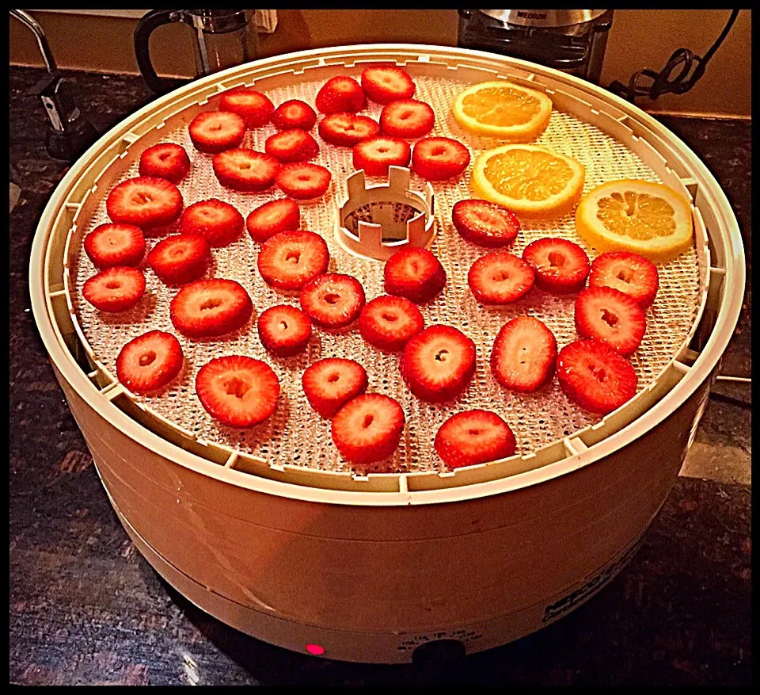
Of the red strawberry slice at pixel (x=237, y=390) and the spot at (x=716, y=495), the one sitting further away is the spot at (x=716, y=495).
From the lens, the spot at (x=256, y=350) is about 23 inches away.
The distance between the camera and the citrus slice at pixel (x=636, y=219) comes out to 25 inches.
